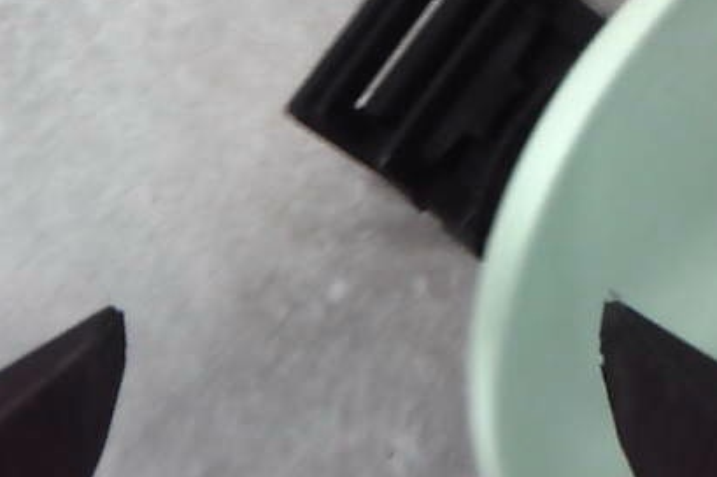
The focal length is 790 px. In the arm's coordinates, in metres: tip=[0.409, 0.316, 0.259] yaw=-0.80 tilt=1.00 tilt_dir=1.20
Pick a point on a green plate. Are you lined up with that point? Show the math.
Green plate: pixel (712, 170)
Where the gripper would land, going straight down: (499, 387)
Error right in the picture ≈ 0.043 m
Error up in the picture ≈ 0.054 m
Picture right, in the arm's axes = (cos(yaw), sin(yaw)) = (cos(-0.80), sin(-0.80)) = (0.697, -0.717)
Picture up, in the arm's axes = (-sin(yaw), cos(yaw)) = (0.717, 0.697)
Move = error right × picture right + error up × picture up = 0.043 × (0.697, -0.717) + 0.054 × (0.717, 0.697) = (0.069, 0.007) m
New position = tip + move = (0.409, 0.316) + (0.069, 0.007) = (0.478, 0.323) m
Length of the move = √(0.069² + 0.007²) = 0.069 m
Lined up (within 0.02 m)? 0.069 ≥ 0.02, so no
